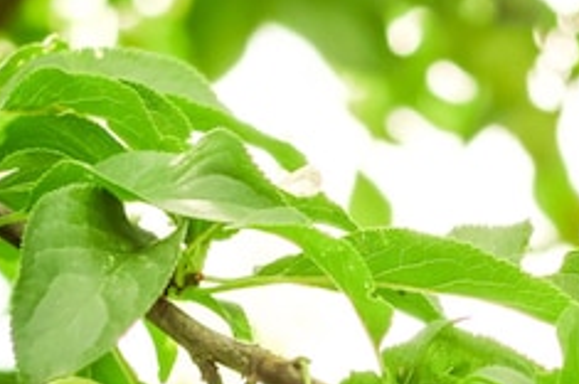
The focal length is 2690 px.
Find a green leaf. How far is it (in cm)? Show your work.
Position in the image: (442, 272)
Edges: (259, 269), (567, 296)
Apparent size = √((567 - 259)² + (296 - 269)²) = 309 px
True size ≈ 6.3 cm
Depth = focal length · true size / apparent size = 2690 · 6.3 / 309 = 54.8 cm
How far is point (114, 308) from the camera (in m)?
0.523
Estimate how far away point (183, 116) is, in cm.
59.4
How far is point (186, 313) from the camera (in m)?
0.573
